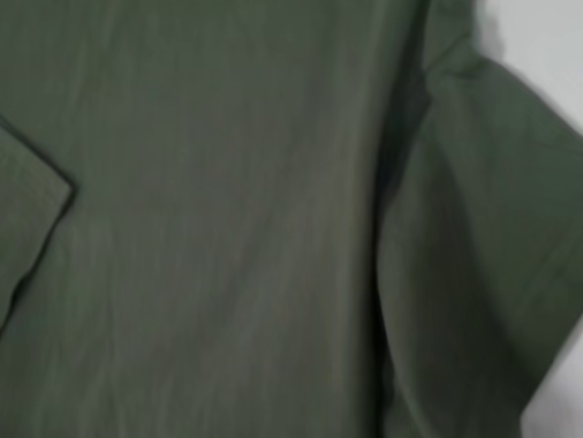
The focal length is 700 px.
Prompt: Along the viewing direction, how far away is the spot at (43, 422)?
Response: 39 centimetres

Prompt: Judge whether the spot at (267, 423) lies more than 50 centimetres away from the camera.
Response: No

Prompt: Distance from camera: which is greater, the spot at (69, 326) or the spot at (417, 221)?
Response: The spot at (69, 326)

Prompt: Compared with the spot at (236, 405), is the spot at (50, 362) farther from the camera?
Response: Yes

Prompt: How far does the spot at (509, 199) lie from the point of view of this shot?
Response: 25 centimetres

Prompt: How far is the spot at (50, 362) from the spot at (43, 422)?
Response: 3 centimetres

